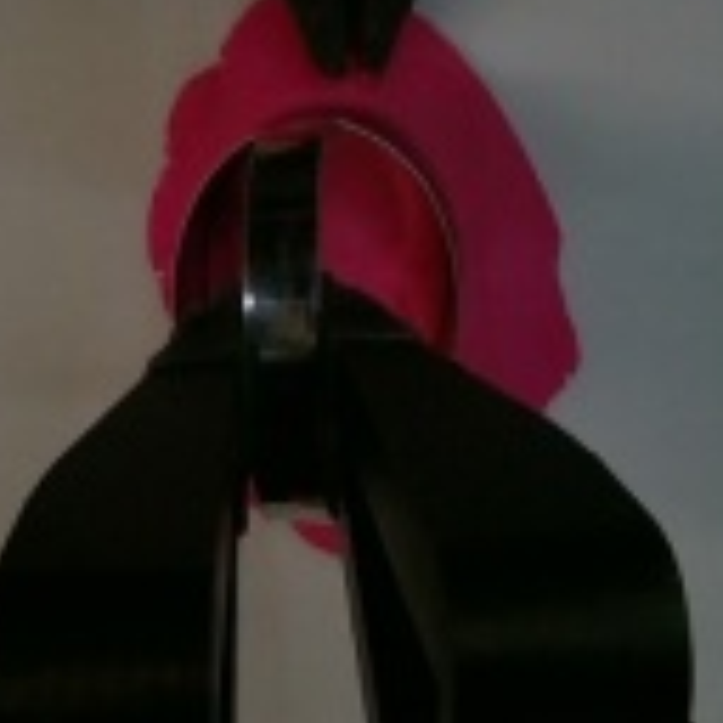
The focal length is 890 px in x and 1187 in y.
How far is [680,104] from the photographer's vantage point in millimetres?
197

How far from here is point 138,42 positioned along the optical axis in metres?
0.200

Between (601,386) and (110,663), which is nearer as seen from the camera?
(110,663)

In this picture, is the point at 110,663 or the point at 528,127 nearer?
the point at 110,663

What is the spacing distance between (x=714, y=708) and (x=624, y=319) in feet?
0.239

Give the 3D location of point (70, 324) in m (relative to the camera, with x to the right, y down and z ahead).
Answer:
(-0.072, -0.007, 0.214)

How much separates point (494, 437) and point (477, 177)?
0.330ft

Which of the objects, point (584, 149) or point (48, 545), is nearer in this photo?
point (48, 545)

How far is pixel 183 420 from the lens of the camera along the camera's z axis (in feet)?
0.321

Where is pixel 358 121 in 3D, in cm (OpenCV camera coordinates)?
(-0.1, -3.7, 18.0)

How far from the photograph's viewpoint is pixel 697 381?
0.209 m

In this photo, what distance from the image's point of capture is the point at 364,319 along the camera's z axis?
4.91 inches

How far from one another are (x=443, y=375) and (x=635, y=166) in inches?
4.30

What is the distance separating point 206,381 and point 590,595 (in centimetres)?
4.9

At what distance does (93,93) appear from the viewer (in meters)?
0.202

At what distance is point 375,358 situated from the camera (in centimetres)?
11.3

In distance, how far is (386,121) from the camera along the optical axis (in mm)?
181

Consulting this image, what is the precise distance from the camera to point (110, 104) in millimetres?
203

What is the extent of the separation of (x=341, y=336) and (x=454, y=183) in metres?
0.076

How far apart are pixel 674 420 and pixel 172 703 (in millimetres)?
164

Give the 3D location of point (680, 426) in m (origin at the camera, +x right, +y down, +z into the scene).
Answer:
(0.070, 0.010, 0.212)
